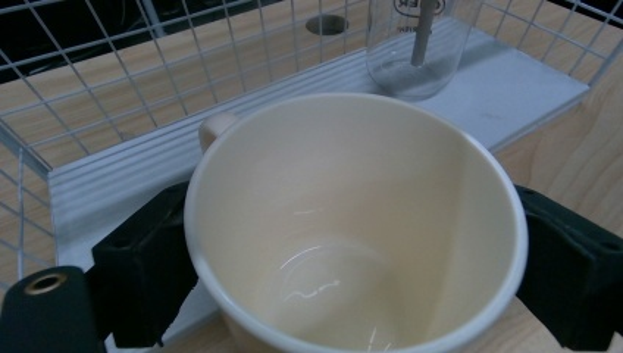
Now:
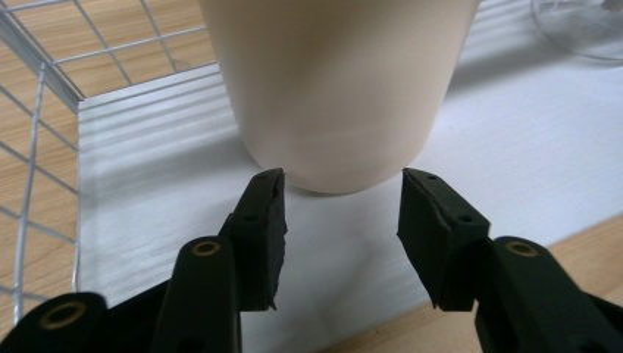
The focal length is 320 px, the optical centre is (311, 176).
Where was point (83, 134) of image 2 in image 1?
[54, 194]
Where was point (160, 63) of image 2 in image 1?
[111, 136]
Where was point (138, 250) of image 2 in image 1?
hidden
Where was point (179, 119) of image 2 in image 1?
[128, 174]
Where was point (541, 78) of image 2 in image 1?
hidden
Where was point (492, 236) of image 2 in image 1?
hidden
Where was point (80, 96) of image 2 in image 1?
[48, 168]
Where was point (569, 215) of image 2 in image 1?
hidden
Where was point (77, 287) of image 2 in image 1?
hidden
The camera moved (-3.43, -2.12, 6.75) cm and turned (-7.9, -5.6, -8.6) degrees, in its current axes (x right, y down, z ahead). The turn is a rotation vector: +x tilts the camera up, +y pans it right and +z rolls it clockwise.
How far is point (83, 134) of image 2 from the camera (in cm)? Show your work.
Match in image 1: (54, 194)
Lens distortion: small
Corrected for the turn = (54, 194) rotated by (7.9, 5.6, 8.6) degrees = (103, 116)
Shift in x = 103 − 83 = 20 px
Pixels from centre = 103 − 311 = -208 px
Depth = (focal length × move right − pixels from centre × move ahead) / shift = (320 × (-3.43) − (-208) × 6.75) / 20 = (-1097.6 − (-1404)) / 20 = 306.4 / 20 = 15.3 cm
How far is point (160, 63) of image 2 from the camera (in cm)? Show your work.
Match in image 1: (111, 136)
Lens distortion: small
Corrected for the turn = (111, 136) rotated by (7.9, 5.6, 8.6) degrees = (158, 67)
Shift in y = 67 − 63 = 4 px, too small to triangulate
Depth ≈ 19.9 cm
